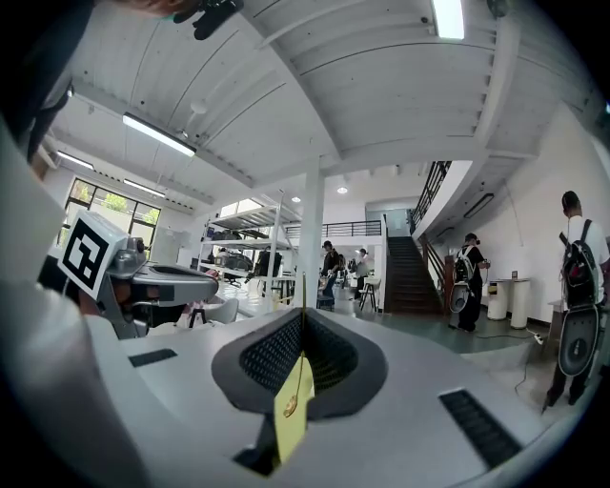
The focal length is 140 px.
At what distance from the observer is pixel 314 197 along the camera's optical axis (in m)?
1.931

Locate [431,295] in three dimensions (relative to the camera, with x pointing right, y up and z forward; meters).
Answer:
(3.192, -1.392, 2.848)

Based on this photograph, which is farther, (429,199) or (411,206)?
(411,206)

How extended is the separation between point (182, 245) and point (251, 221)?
4.004 m

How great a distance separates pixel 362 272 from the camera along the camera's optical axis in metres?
3.980

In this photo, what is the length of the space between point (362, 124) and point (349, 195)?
6051 mm

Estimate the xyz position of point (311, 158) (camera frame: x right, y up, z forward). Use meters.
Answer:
(0.094, 1.315, 2.121)

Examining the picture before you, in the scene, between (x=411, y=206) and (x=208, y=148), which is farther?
(x=411, y=206)

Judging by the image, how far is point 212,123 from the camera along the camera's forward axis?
1438mm

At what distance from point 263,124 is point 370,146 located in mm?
1466

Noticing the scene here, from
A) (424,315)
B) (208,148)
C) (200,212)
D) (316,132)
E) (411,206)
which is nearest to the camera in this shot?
(316,132)

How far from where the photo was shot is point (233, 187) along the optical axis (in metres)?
3.176

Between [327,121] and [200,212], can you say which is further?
[200,212]

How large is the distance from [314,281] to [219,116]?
8.167 ft

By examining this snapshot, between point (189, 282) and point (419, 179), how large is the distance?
320.15 inches

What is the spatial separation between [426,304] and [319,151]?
159.70 inches

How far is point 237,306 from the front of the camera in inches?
45.34

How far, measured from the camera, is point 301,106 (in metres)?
1.271

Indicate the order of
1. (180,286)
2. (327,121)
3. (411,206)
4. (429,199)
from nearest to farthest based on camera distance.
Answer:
(180,286), (327,121), (429,199), (411,206)

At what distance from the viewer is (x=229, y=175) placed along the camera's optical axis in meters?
2.406

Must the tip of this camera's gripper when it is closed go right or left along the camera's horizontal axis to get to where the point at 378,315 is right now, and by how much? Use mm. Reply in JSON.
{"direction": "right", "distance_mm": 1600}

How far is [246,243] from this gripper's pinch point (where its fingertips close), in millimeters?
1839

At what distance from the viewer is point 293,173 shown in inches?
90.39

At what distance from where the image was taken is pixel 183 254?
427.2cm

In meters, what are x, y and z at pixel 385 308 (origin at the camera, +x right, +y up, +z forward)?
(1.861, -1.562, 2.928)

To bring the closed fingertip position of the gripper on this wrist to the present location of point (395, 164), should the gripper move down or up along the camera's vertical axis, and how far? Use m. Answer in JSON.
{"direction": "up", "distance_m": 1.091}

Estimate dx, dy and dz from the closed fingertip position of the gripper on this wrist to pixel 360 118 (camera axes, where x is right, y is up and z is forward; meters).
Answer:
(0.658, 1.494, 1.230)
